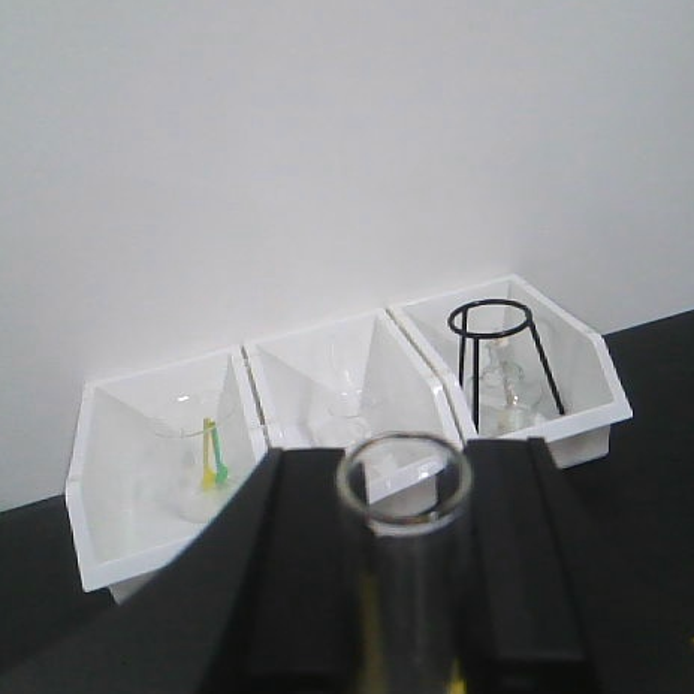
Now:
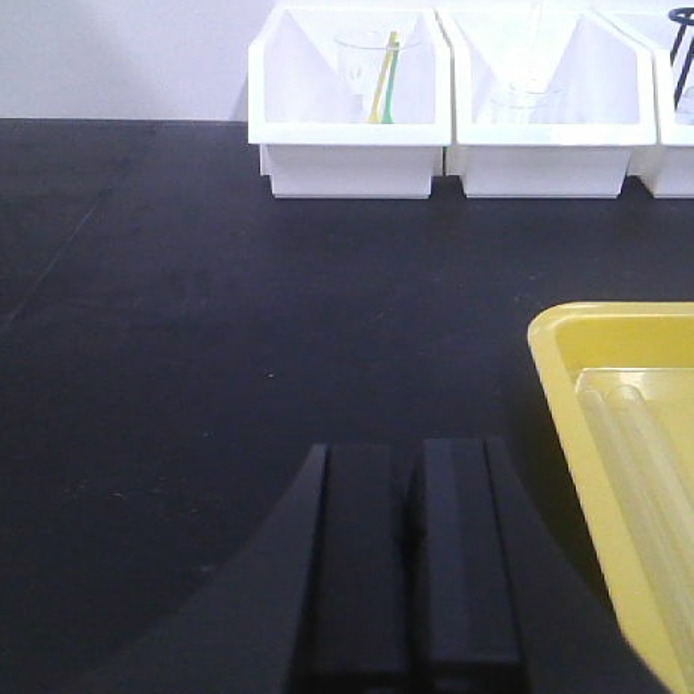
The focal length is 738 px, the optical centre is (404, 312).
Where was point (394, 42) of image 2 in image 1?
[209, 423]
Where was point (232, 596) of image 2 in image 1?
on the gripper
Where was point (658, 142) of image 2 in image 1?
hidden
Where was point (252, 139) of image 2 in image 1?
[86, 586]
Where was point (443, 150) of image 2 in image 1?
hidden
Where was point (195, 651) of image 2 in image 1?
on the gripper
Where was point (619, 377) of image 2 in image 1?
out of view
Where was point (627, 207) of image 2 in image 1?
hidden
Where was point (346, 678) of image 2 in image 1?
on the gripper
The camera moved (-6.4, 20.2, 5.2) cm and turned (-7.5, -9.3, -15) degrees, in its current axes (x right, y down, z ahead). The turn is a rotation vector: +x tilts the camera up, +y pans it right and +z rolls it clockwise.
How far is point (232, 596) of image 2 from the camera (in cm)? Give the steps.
In image 1: it moves with the camera, so can't triangulate
Depth ≈ 7.6 cm
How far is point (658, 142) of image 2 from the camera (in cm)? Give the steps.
In image 1: hidden, so can't triangulate
Depth ≈ 57.8 cm
